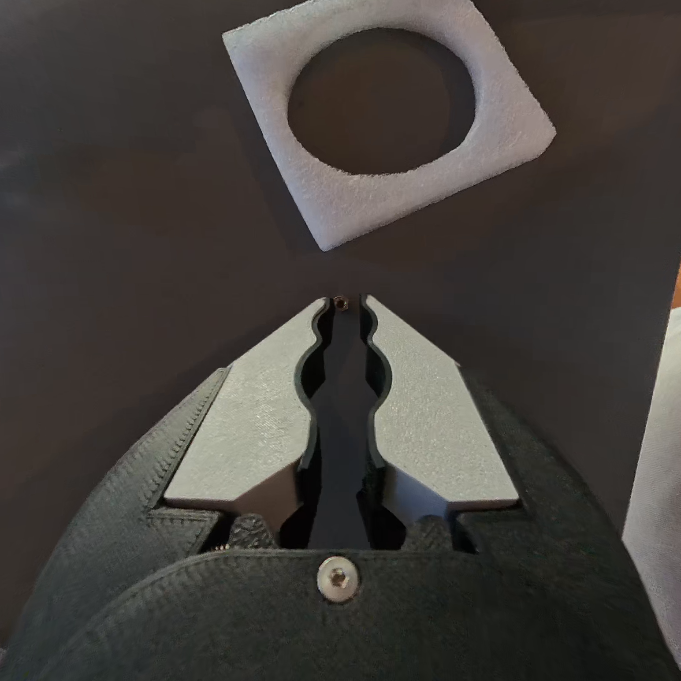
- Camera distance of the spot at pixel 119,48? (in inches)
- 7.4 inches
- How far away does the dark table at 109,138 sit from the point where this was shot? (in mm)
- 179 millimeters
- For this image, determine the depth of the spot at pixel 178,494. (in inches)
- 2.6 inches
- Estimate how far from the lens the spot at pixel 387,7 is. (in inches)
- 6.7 inches
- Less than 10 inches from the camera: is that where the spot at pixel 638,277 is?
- yes
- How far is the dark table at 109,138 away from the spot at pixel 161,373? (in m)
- 0.125 meters
